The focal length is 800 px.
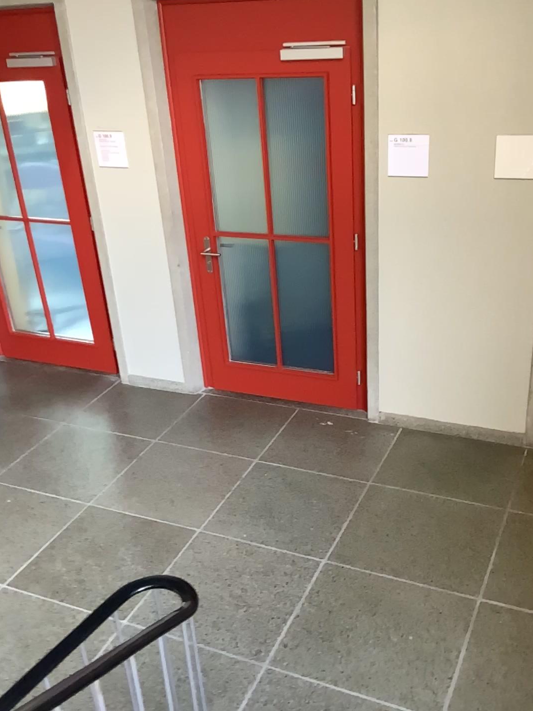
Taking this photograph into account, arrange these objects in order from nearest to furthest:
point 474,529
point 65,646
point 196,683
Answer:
1. point 65,646
2. point 196,683
3. point 474,529

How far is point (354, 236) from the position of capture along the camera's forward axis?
14.7 ft

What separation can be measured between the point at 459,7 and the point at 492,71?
0.33 meters

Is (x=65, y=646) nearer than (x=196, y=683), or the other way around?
(x=65, y=646)

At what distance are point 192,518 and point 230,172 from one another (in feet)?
6.67

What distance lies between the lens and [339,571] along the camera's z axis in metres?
3.69

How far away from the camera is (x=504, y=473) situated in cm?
430

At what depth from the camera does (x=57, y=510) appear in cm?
427

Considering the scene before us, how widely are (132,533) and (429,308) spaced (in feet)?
6.62

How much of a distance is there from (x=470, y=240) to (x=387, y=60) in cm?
99

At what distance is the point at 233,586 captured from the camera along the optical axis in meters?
3.65

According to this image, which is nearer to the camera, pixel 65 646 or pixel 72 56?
pixel 65 646

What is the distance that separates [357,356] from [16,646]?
8.15 ft

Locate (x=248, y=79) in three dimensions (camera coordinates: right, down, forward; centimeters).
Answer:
(-9, -149, 437)

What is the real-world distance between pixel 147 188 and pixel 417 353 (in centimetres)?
190

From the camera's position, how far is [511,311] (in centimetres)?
425

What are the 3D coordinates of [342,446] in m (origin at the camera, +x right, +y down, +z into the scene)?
(0.45, 0.54, 4.66)

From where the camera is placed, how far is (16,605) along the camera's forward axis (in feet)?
11.9

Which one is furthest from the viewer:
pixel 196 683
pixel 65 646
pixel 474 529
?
pixel 474 529

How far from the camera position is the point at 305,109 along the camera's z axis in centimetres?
436

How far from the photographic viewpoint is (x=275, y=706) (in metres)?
3.01

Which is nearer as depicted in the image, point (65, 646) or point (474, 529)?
point (65, 646)

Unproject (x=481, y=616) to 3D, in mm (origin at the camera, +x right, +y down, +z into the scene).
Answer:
(920, 1113, 3358)
